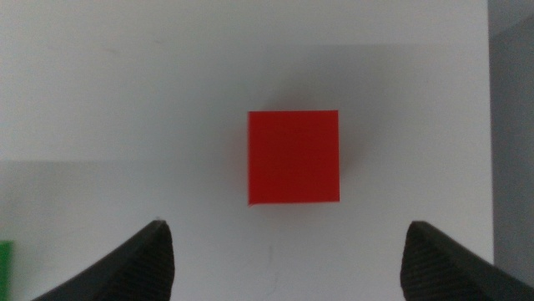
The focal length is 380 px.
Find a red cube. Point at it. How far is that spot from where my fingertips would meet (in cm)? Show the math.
Where the fingertips would meet: pixel (288, 250), depth: about 11.9 cm
Red cube: pixel (294, 136), depth: about 21.0 cm
Forward = object depth - fingertip depth = 21.0 - 11.9 = 9.1 cm
Right of the fingertips: about 0.8 cm
Down from the fingertips: about -3.9 cm
Total distance = sqrt(forward^2 + right^2 + down^2) = sqrt(9.1^2 + 0.8^2 + (-3.9)^2) = 9.9 cm
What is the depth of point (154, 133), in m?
0.253
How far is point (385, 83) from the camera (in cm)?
26.2
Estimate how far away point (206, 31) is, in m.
0.257
